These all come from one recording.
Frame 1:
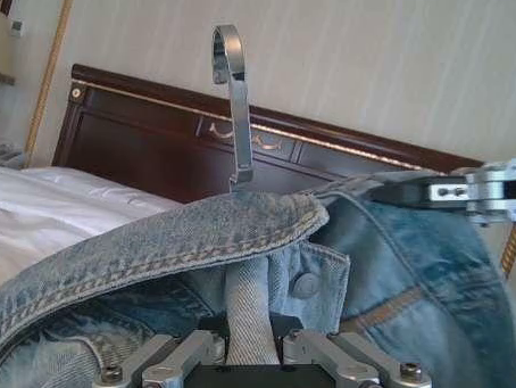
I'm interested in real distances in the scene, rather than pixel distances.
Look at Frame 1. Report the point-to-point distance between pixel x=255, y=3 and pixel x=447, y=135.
It's about 1.03 metres.
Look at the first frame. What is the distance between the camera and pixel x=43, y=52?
I'd say 2.37 metres.
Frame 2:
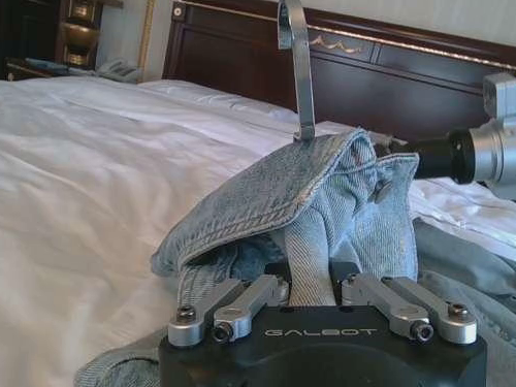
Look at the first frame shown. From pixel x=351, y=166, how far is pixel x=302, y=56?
roughly 0.55 metres
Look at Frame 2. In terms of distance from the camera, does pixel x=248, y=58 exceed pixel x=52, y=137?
Yep
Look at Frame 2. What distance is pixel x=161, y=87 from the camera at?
Roughly 1.95 metres from the viewpoint.
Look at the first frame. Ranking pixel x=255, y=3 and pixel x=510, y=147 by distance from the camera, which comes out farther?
Pixel x=255, y=3 is further away.
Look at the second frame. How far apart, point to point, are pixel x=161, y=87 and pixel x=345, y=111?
~0.92 metres
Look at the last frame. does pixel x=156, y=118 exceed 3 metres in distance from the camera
Nope
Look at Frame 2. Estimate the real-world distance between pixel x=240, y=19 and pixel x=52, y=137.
The distance is about 1.63 metres.
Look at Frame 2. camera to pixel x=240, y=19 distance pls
Depth: 2.17 metres.
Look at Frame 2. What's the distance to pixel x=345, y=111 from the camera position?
Pixel x=345, y=111 sits about 2.04 metres away.
